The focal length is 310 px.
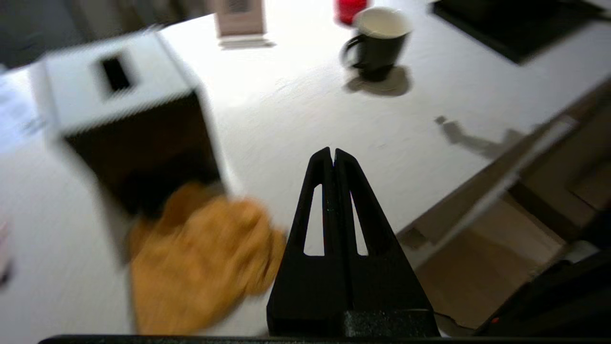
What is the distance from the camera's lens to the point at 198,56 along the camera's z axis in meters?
0.592

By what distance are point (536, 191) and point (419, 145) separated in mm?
1242

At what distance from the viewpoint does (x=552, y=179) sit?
4.288ft

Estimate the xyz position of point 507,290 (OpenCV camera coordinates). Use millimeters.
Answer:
(804, 469, 1246)

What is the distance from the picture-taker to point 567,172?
123.6 cm

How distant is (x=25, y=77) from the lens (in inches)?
20.82

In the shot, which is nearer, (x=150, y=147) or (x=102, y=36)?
(x=150, y=147)

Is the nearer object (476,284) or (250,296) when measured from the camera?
(250,296)

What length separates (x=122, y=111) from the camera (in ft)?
0.945

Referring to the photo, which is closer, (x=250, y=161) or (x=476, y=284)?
(x=250, y=161)

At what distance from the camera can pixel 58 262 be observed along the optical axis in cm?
34.8

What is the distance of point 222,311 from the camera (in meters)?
0.318

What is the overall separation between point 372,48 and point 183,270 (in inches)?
17.01

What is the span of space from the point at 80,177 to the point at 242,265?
27.0 cm

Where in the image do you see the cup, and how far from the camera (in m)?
[377,40], 0.495 m

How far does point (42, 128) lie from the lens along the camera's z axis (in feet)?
1.524

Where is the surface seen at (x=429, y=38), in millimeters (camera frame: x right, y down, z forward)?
(258, -290, 660)

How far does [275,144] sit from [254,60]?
0.218 metres
